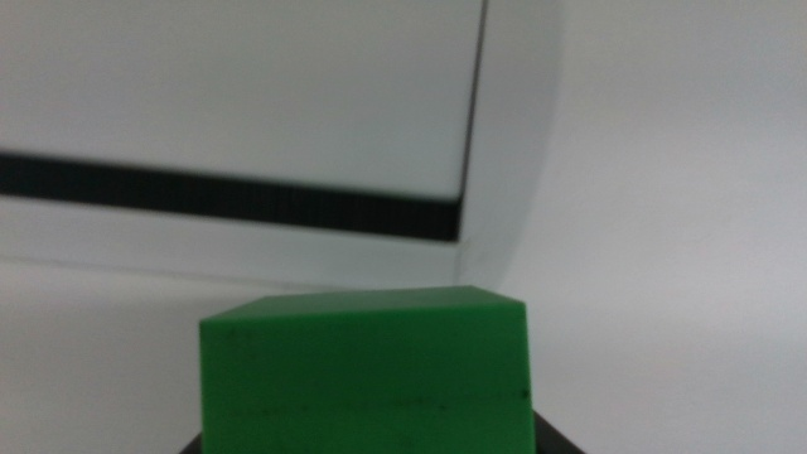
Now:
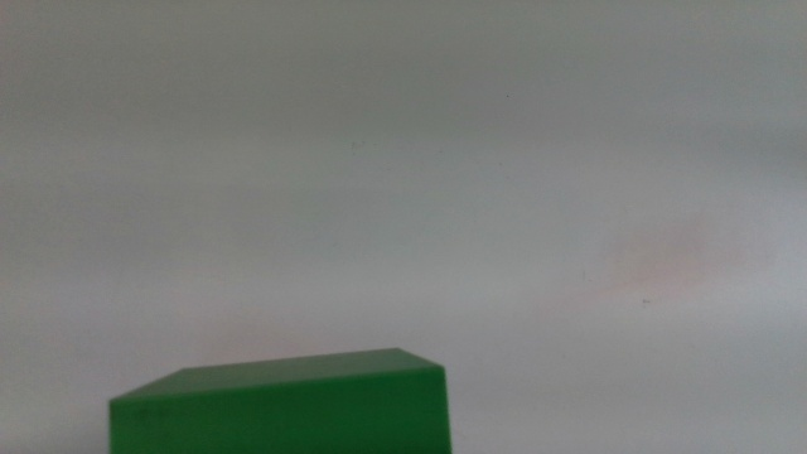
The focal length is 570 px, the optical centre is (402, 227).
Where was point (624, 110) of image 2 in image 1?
out of view
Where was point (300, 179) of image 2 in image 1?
out of view
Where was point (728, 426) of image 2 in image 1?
out of view
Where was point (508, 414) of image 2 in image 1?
out of view
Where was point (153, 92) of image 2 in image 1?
out of view
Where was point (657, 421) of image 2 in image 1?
out of view
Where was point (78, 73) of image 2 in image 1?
out of view
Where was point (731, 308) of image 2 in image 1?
out of view
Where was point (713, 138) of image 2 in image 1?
out of view
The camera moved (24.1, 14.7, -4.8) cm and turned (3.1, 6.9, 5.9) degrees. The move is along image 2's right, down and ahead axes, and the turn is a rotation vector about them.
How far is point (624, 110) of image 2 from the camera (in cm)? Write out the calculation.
Match in image 1: out of view, so can't triangulate
Depth by eye ≈ 22.9 cm
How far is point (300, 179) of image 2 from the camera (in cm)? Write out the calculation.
Match in image 1: out of view, so can't triangulate
Depth by eye ≈ 21.8 cm
